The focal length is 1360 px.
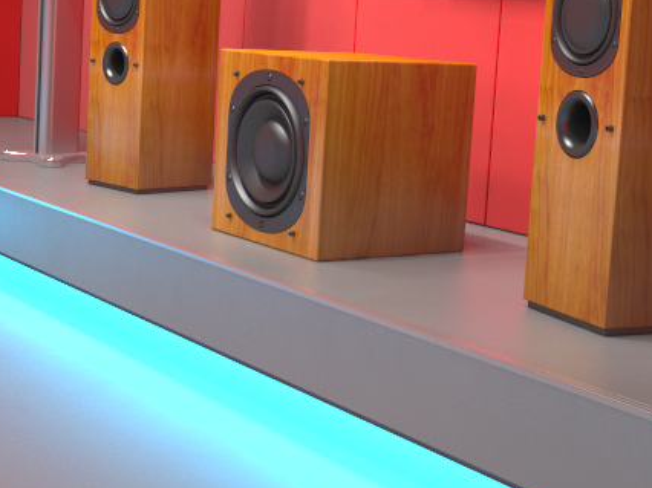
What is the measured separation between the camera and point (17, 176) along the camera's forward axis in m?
3.30

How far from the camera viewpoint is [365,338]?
203 cm

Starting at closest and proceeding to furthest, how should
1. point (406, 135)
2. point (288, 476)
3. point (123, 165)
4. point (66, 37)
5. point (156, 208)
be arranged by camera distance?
point (288, 476) < point (406, 135) < point (156, 208) < point (123, 165) < point (66, 37)

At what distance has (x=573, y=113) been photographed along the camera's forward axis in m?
2.05

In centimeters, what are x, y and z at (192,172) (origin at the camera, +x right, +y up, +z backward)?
(-32, 17, -322)

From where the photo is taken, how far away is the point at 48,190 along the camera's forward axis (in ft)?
10.2

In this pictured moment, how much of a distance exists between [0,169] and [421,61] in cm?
137

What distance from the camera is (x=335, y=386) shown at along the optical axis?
2.09 metres

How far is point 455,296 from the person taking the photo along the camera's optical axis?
7.23ft

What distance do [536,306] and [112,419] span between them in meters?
0.72

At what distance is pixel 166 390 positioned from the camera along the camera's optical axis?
96.4 inches

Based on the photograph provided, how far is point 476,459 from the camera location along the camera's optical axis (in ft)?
6.05

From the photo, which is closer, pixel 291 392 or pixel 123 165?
pixel 291 392

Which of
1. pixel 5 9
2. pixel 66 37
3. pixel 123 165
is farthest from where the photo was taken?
pixel 5 9

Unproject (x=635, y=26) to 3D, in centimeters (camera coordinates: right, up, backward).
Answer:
(43, 30, -191)

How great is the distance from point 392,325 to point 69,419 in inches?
24.1

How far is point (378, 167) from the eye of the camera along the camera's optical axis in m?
2.47

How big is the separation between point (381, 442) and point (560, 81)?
65 centimetres

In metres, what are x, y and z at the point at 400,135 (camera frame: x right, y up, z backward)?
(0.14, 0.20, -2.48)

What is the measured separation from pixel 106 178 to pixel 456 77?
1.01 meters

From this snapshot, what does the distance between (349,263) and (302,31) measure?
1.20 m

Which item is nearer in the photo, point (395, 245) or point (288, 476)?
point (288, 476)

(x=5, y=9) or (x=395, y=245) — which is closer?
(x=395, y=245)
